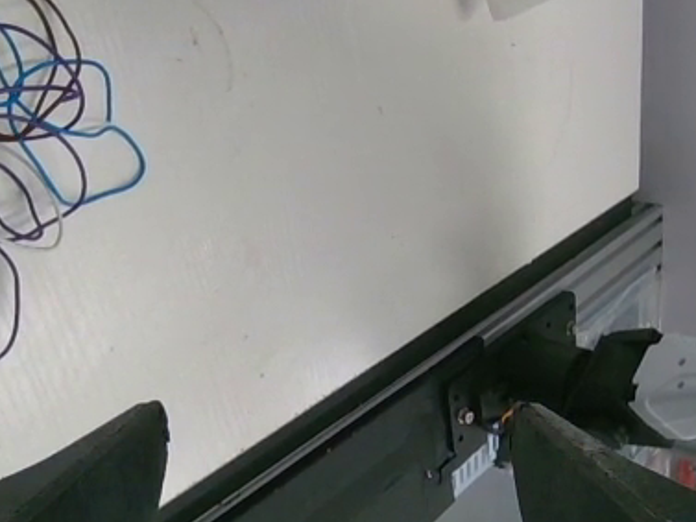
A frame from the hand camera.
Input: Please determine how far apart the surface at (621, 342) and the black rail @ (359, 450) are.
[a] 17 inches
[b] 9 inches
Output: b
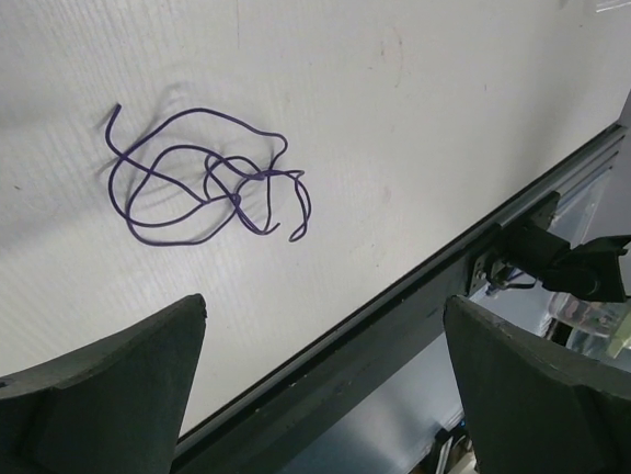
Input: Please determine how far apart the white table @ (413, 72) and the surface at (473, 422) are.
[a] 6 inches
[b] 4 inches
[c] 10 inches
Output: c
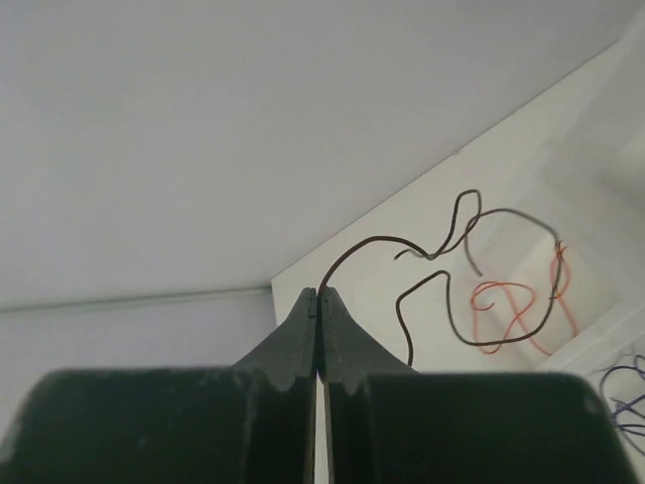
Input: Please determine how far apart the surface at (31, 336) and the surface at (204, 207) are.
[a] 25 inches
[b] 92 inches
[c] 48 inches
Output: a
